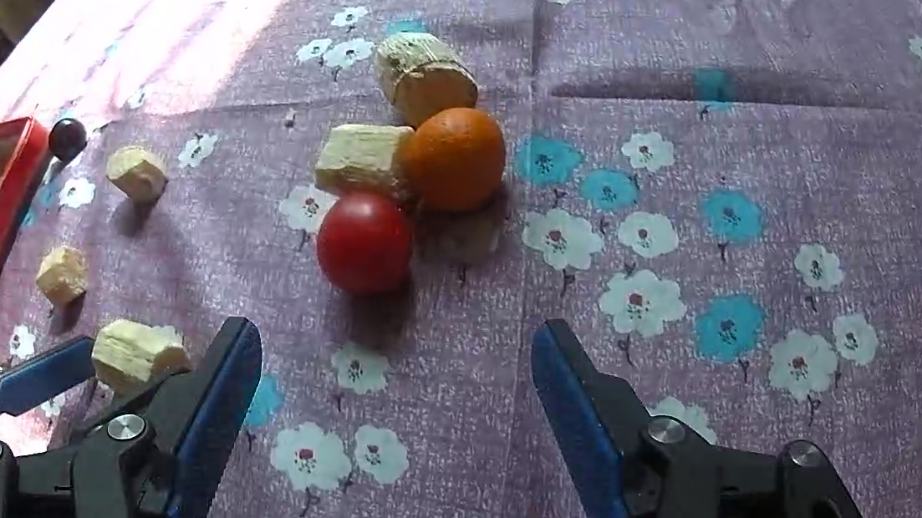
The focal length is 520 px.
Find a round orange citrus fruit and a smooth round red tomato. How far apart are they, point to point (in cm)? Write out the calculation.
Round orange citrus fruit: at (454, 159), depth ≈ 16.6 cm
Smooth round red tomato: at (366, 244), depth ≈ 16.0 cm
Difference in the image plane ≈ 3.9 cm
Depth difference = 16.6 - 16.0 = 0.6 cm
Total distance = √(difference in the image plane² + depth difference²) = √(3.9² + 0.6²) = 3.9 cm
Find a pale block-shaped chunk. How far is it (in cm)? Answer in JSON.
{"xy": [362, 160], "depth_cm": 17.6}
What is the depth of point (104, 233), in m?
0.236
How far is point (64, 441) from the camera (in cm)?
17.5
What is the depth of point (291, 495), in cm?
14.2
